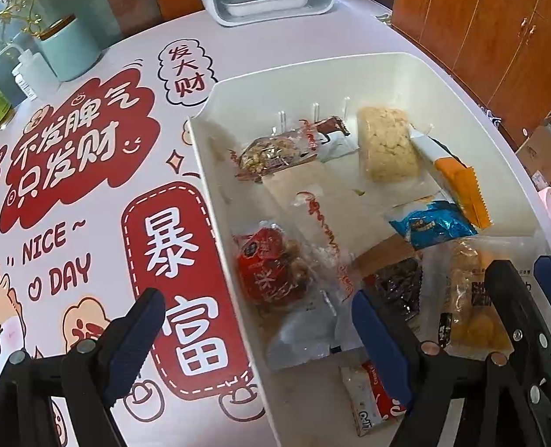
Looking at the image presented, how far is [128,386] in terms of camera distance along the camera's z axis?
67 millimetres

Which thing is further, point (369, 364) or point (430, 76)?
point (430, 76)

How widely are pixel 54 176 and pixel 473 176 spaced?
0.462m

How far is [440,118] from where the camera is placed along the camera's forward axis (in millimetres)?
221

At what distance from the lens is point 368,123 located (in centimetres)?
24.5

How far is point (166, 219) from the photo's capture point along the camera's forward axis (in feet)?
0.806

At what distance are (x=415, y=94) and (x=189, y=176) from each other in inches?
10.27

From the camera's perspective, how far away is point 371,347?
0.303 feet

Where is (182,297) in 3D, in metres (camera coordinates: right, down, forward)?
(-0.079, 0.064, 0.216)

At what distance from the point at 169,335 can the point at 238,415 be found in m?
0.090

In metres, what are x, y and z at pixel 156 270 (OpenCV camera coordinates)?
(-0.108, 0.043, 0.226)

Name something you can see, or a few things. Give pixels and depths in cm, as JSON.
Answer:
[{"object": "printed counter", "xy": [82, 186], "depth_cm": 26.7}, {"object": "white bin", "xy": [345, 68], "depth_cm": 21.8}]

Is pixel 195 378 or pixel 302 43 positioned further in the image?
pixel 302 43

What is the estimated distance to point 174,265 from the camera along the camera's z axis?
228 millimetres

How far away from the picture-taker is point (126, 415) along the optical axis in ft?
0.557

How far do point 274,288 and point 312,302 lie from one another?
0.097 feet

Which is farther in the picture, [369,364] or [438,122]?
[438,122]

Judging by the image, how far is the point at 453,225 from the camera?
0.155m
